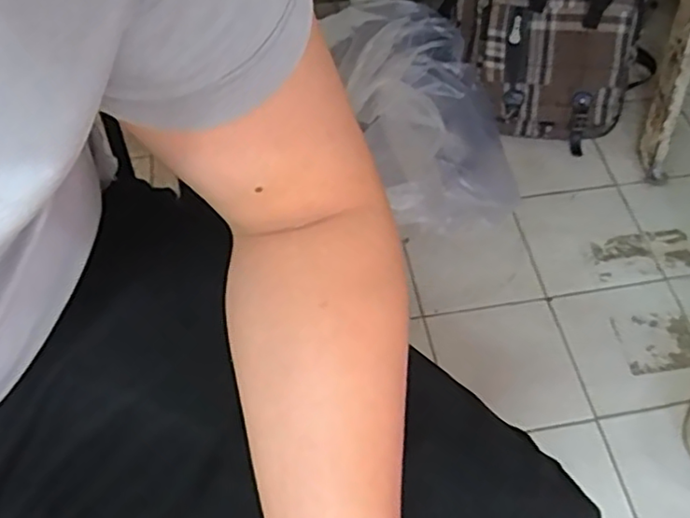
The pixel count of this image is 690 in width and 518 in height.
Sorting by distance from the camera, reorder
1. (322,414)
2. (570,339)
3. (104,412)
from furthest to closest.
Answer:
(570,339) → (104,412) → (322,414)

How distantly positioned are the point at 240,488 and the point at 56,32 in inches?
8.70

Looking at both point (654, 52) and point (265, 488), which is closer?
point (265, 488)

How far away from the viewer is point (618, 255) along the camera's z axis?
101.1 cm

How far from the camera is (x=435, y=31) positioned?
1002 millimetres

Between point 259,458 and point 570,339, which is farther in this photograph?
point 570,339

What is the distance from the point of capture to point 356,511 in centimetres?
25.5

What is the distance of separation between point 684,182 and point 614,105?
17.7 cm

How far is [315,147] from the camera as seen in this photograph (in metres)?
0.280

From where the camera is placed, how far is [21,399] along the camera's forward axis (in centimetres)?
32.3

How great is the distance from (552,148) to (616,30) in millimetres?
209

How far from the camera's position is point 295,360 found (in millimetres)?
278

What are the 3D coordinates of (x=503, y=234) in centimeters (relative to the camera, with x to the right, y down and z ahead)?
(26.1, -3.9, 104.4)

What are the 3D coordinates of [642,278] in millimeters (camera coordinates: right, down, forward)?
(467, 31, 989)

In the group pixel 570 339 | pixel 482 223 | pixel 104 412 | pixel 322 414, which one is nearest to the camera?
pixel 322 414

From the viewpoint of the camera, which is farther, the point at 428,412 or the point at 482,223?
the point at 482,223

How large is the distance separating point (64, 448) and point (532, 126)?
97.0cm

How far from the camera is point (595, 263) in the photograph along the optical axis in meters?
1.008

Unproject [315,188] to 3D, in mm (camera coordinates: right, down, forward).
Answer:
(-13, -31, 285)

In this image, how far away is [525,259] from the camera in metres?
1.012

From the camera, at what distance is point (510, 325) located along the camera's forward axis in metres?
0.955

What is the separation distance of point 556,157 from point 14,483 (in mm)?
993

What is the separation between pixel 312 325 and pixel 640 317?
0.805m
